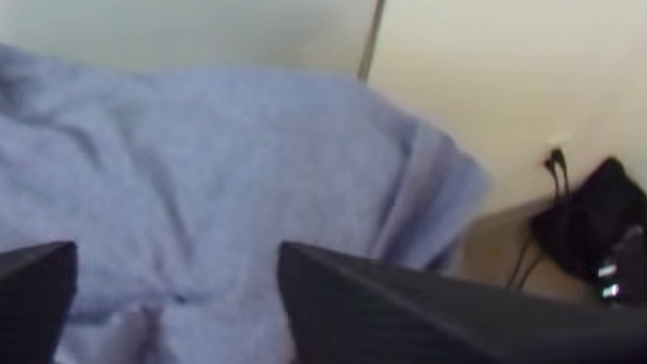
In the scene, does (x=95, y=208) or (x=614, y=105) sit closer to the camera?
(x=95, y=208)

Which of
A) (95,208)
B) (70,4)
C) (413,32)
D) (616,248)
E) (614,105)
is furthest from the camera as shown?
(616,248)

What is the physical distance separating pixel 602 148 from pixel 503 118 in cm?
50.9

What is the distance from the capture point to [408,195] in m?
0.24

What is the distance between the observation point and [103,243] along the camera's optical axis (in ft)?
0.71

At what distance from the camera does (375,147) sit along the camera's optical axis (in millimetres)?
248

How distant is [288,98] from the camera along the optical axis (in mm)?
249

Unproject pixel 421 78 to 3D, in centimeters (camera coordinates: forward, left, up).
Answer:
(80.2, -14.3, 14.2)

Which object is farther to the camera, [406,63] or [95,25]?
[406,63]

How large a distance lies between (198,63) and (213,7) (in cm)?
8.0

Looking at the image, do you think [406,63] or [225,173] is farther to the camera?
[406,63]

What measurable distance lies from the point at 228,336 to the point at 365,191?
0.268ft

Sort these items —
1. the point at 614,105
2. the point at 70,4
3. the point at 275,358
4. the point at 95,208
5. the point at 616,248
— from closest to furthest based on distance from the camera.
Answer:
1. the point at 275,358
2. the point at 95,208
3. the point at 70,4
4. the point at 614,105
5. the point at 616,248

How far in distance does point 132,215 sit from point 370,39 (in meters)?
0.54

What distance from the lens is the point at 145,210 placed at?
0.22 m

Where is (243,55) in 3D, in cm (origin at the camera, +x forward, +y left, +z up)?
(64.8, 9.1, 14.7)

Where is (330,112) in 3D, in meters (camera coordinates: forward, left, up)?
(0.249, -0.003, 0.030)

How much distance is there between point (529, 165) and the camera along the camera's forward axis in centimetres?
121.0

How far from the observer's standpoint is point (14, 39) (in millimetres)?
508

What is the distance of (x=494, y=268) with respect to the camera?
145.1cm

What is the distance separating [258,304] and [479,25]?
2.119 feet

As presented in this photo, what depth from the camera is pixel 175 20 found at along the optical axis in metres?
0.57

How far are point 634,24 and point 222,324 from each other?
0.98 metres
